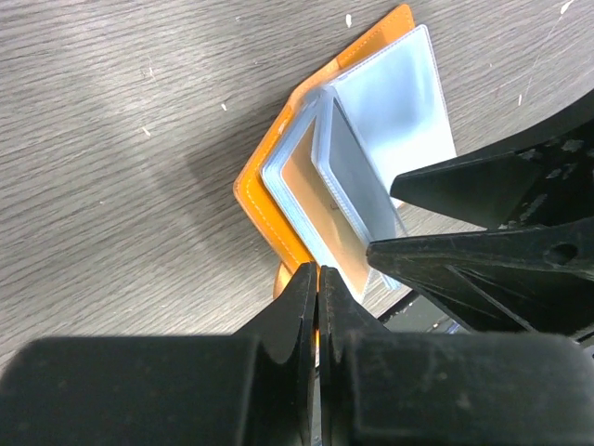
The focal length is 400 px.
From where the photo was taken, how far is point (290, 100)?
19.1 centimetres

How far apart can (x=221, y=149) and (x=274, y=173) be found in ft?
0.15

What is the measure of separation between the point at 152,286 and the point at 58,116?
7.8cm

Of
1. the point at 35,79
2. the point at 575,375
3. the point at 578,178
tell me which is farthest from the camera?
the point at 578,178

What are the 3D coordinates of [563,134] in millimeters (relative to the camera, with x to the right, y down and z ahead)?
(109, -36, 155)

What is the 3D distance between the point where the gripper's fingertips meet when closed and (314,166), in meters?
0.04

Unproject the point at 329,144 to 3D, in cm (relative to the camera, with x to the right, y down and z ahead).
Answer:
(1.3, -3.1, 16.0)

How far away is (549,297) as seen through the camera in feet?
0.49

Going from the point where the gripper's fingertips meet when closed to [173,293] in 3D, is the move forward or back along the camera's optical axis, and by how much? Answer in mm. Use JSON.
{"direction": "forward", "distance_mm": 40}

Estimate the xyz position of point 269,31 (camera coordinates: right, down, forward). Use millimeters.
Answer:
(-12, -86, 180)

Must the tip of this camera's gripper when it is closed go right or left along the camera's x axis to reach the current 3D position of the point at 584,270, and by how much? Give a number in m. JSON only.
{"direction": "right", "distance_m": 0.082}

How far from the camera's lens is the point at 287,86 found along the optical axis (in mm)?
192

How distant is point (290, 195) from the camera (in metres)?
0.15

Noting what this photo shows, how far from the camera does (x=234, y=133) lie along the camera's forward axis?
7.25 inches

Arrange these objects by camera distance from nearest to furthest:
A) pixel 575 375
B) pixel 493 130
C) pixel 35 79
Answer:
pixel 575 375, pixel 35 79, pixel 493 130

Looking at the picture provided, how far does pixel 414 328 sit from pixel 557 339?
29.7 centimetres

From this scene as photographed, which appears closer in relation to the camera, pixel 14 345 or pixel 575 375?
pixel 575 375

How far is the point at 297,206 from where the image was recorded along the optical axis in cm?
15.4

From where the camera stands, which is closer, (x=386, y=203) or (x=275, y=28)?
(x=275, y=28)

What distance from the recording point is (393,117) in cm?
21.0

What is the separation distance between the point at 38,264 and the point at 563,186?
0.723 ft

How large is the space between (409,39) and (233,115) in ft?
0.31

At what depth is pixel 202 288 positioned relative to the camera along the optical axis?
0.648 feet

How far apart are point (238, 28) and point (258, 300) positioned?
133mm

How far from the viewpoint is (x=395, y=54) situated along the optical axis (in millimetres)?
195

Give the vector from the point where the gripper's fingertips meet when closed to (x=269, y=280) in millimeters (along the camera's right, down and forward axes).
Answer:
(-21, 12, 70)
